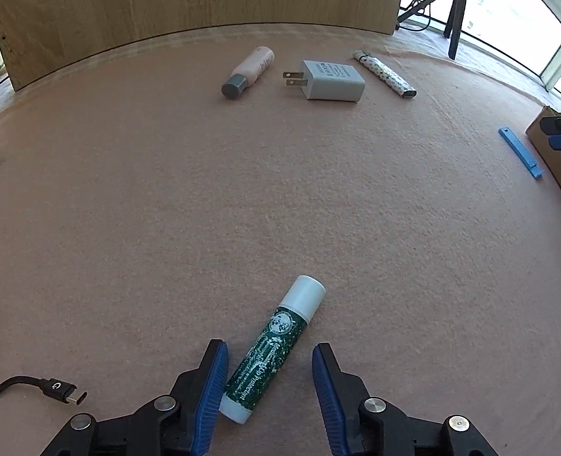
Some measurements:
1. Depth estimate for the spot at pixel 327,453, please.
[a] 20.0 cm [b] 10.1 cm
[b]
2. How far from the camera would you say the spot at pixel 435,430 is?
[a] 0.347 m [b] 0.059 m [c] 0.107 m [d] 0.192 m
[b]
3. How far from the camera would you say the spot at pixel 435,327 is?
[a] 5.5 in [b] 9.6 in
[a]
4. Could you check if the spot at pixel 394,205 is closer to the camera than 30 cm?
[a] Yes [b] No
[a]
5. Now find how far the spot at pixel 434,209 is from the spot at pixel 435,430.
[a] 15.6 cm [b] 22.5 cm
[a]
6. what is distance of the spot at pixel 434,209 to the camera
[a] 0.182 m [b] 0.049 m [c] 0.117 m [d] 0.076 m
[a]
